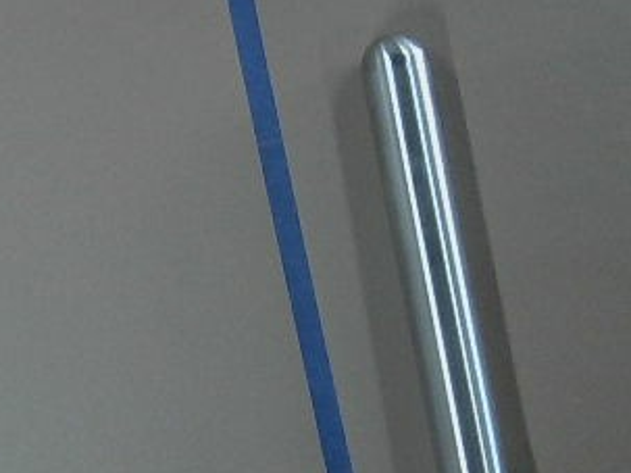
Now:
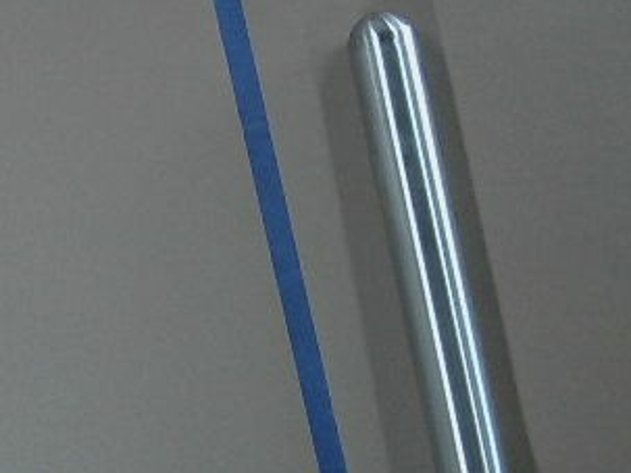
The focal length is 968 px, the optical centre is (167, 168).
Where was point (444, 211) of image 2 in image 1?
[451, 230]
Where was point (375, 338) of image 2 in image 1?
[384, 349]
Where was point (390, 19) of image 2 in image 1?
[403, 43]
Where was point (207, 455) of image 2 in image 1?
[218, 457]
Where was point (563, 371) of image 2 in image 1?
[566, 386]
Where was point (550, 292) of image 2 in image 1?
[556, 309]
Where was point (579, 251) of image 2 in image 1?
[586, 269]
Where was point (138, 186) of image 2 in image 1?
[156, 198]
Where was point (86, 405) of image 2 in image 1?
[102, 407]
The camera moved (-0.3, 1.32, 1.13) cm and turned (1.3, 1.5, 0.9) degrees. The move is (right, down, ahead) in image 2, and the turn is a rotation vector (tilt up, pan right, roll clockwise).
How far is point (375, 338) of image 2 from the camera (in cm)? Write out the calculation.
Same point in image 1: (384, 349)
Lens distortion: small
With the camera's turn undone = (384, 349) rotated by (-1.3, -1.5, -0.9) degrees = (361, 368)
Shift in y = 368 - 338 = 30 px
Pixels from centre = 368 - 168 = 200 px
Depth = (focal length · move down - pixels from centre · move ahead) / shift = (968 · 1.32 - 200 · 1.13) / 30 = (1277.76 - 226) / 30 = 1051.76 / 30 = 35.1 cm
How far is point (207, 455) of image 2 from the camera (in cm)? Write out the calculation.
Same point in image 1: (218, 457)
Lens distortion: small
With the camera's turn undone = (218, 457) rotated by (-1.3, -1.5, -0.9) degrees = (198, 480)
Shift in y = 480 - 455 = 25 px
Pixels from centre = 480 - 168 = 312 px
Depth = (focal length · move down - pixels from centre · move ahead) / shift = (968 · 1.32 - 312 · 1.13) / 25 = (1277.76 - 352.56) / 25 = 925.2 / 25 = 37.0 cm
